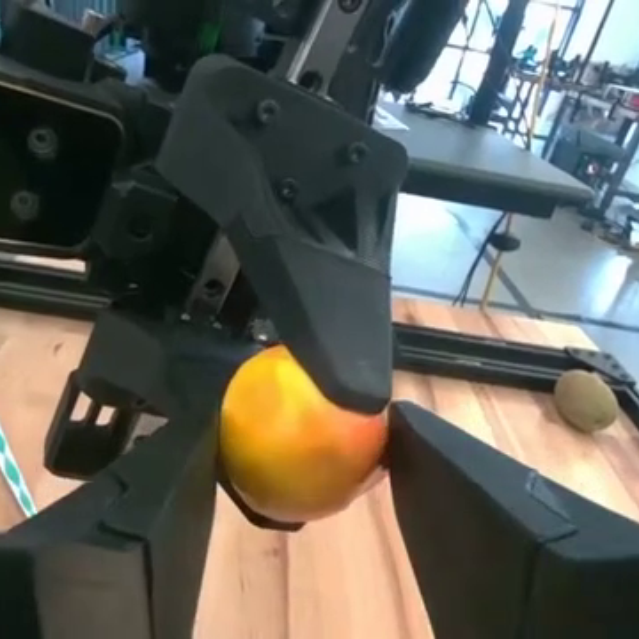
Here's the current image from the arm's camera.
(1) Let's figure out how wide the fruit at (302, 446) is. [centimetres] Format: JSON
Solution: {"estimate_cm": 2.9}
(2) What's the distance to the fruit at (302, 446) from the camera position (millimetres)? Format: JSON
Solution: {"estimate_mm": 95}
